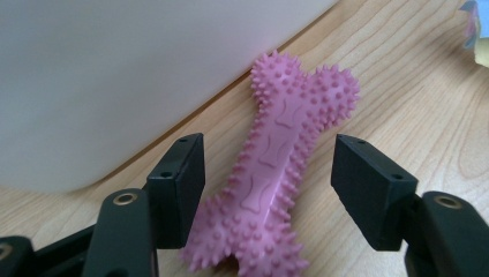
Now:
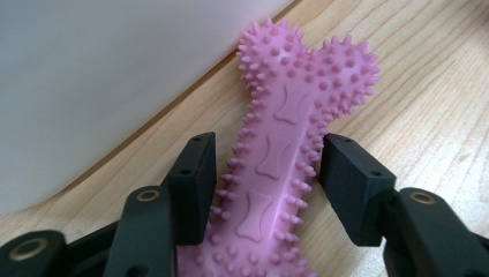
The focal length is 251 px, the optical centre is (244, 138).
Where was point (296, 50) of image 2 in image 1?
[295, 74]
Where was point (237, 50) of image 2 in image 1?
[249, 72]
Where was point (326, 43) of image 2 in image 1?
[318, 69]
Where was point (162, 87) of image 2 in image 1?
[189, 98]
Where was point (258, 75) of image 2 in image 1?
[265, 92]
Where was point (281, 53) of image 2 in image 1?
[283, 76]
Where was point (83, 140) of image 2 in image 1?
[128, 135]
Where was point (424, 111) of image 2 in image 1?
[399, 125]
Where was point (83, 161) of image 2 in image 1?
[124, 153]
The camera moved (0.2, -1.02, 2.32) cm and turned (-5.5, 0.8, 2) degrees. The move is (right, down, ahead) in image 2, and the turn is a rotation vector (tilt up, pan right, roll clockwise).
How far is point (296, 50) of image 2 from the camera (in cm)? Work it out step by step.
Match in image 1: (295, 74)
Lens distortion: small
With the camera's turn undone = (295, 74) rotated by (5.5, -0.8, -2) degrees = (290, 46)
Shift in x = 290 − 296 = -6 px, too small to triangulate
Depth by eye ≈ 9.2 cm
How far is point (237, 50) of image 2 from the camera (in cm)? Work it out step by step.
Match in image 1: (249, 72)
Lens distortion: small
With the camera's turn undone = (249, 72) rotated by (5.5, -0.8, -2) degrees = (243, 45)
Shift in x = 243 − 237 = 6 px, too small to triangulate
Depth by eye ≈ 13.2 cm
